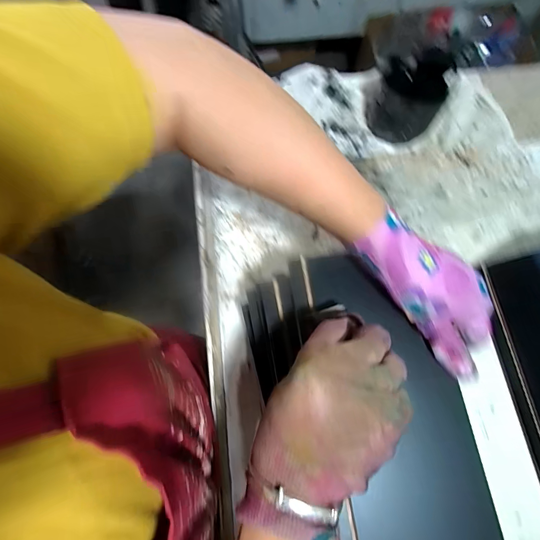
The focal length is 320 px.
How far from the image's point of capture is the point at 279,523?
0.573 ft

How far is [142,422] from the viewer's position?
0.199 metres

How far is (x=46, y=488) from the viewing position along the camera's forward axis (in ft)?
0.472

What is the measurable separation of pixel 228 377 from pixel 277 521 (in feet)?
0.785

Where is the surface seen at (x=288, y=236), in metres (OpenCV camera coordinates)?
(0.026, -0.048, 0.449)

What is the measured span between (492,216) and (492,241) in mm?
41

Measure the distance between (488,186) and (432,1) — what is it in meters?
1.223

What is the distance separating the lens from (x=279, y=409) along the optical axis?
0.197 m

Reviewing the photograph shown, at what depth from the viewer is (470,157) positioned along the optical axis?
0.501m

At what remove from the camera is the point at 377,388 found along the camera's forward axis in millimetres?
195

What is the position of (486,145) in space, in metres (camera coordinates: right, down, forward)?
(0.347, -0.199, 0.507)

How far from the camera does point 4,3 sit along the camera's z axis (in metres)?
0.145

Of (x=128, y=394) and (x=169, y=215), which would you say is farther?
(x=169, y=215)

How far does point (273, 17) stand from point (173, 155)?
2.274 ft

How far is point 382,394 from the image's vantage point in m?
0.195

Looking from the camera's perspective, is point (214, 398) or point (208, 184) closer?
point (214, 398)

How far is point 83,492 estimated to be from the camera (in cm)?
15.8

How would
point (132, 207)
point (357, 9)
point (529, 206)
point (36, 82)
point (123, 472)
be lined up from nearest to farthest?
point (36, 82), point (123, 472), point (529, 206), point (357, 9), point (132, 207)

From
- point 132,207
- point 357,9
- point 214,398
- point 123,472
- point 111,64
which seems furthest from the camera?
point 132,207

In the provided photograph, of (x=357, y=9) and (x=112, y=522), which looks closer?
(x=112, y=522)

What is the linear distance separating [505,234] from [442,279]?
0.302 m

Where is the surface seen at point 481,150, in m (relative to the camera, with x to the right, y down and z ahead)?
(0.337, -0.190, 0.505)

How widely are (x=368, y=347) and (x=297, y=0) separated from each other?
1.472 metres
